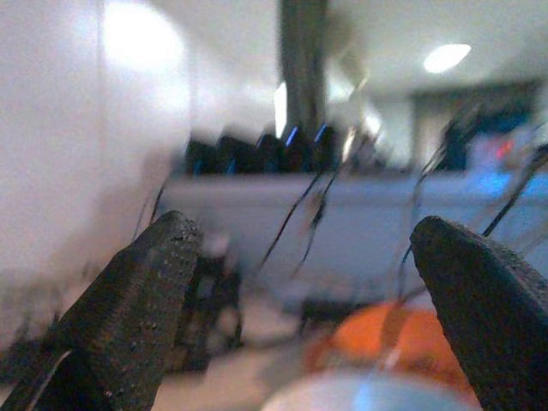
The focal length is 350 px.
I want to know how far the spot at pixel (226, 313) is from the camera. Approximately 0.542 m.
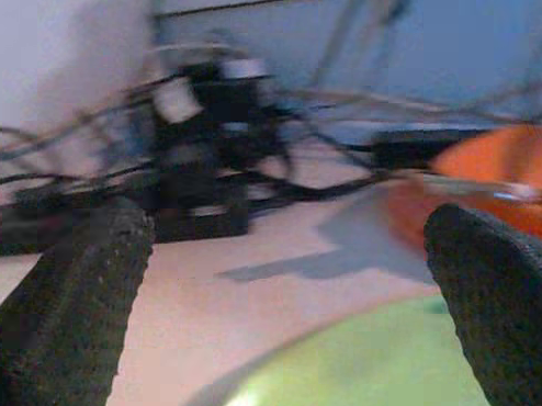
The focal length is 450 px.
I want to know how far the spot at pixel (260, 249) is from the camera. Approximately 0.374 m.
